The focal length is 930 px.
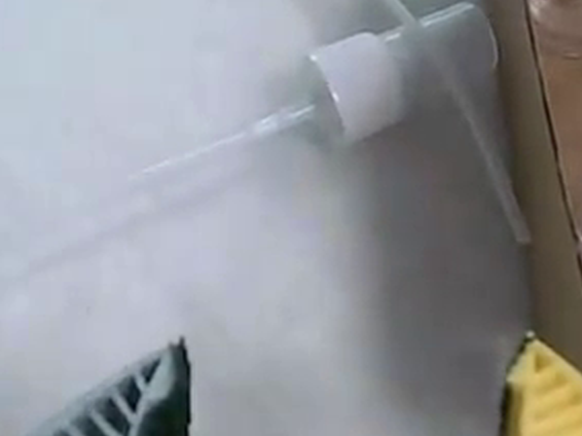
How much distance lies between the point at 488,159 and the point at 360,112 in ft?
0.087

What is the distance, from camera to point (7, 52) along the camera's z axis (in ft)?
0.634

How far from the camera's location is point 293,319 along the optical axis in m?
0.168

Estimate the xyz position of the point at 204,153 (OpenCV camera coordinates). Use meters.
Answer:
(-0.017, -0.013, 0.182)

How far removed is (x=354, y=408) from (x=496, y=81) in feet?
0.218

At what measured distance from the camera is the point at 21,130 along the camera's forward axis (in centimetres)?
18.6

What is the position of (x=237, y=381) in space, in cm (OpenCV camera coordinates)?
(-0.9, 2.9, 16.4)

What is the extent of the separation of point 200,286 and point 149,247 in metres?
0.013

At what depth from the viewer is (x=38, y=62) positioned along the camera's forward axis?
0.630ft

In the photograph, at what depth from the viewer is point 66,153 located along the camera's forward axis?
0.602 feet

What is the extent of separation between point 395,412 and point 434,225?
35 mm

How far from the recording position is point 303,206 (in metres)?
0.177

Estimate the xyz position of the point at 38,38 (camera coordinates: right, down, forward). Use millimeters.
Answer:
(-54, -38, 194)

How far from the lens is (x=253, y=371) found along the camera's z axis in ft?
0.542

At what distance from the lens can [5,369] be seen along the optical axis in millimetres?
167

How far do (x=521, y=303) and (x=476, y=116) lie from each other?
3.6 centimetres

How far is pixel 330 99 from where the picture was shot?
0.170 meters

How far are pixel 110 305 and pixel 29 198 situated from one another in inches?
1.11
